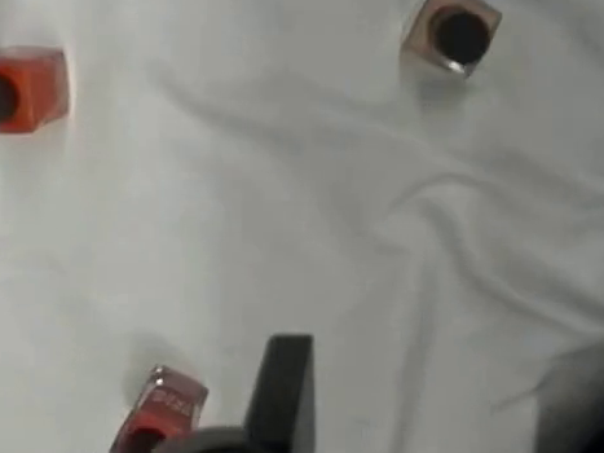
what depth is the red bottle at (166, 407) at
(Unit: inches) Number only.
15.6
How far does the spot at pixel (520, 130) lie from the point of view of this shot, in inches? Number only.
15.0
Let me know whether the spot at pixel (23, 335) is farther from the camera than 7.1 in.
yes
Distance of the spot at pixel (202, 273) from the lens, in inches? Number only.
16.0
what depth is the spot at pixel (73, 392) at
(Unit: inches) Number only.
16.8
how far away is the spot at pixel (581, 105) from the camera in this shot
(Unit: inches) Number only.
14.8
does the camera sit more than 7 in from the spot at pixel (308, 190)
yes
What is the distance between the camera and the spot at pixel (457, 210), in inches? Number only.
15.4
